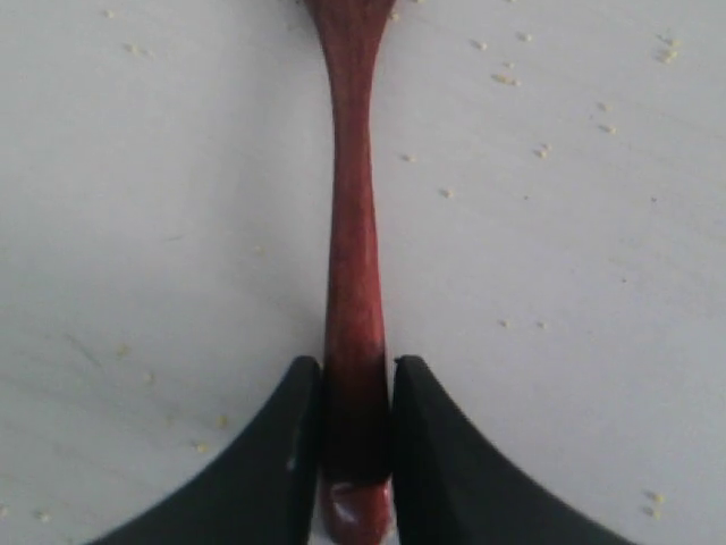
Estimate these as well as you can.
Prompt: How far the fingers are from the wooden spoon in inches? Number only.
Response: 0.6

